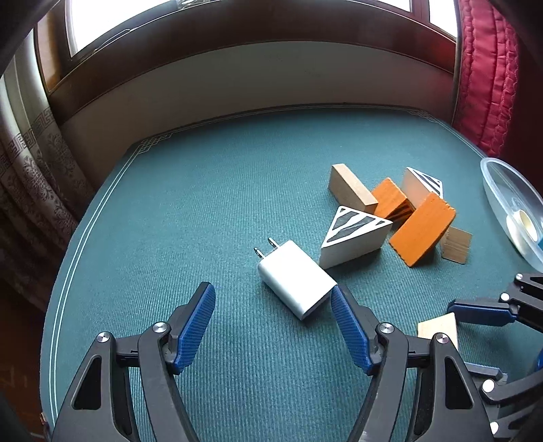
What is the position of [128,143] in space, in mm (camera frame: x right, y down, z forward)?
(-351, -211, 390)

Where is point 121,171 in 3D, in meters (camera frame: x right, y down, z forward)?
(-0.274, -0.107, 0.299)

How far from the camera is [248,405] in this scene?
0.09 metres

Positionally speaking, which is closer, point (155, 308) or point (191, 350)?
point (191, 350)

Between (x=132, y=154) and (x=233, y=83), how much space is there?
25.2cm

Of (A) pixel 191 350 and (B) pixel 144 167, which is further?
(B) pixel 144 167

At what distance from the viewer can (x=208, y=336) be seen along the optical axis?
12.2 cm

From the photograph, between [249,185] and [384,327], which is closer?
[384,327]

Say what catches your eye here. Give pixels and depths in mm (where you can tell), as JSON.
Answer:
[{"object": "worktop", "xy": [237, 190], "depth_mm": 216}, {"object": "container", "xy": [502, 194]}, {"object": "white charger", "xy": [295, 284], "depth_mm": 118}, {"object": "curtain", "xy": [488, 78]}, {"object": "striped wedge", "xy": [352, 235], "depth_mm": 127}]

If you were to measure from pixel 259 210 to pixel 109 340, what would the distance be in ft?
0.52

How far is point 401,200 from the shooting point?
0.489 feet

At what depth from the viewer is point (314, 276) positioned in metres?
0.12

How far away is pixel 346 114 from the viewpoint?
34.4 centimetres

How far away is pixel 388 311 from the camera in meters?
0.12

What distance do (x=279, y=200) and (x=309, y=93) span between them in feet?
1.09

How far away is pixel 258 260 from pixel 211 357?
0.08 metres

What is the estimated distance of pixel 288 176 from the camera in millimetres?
223

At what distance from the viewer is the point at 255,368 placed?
106mm
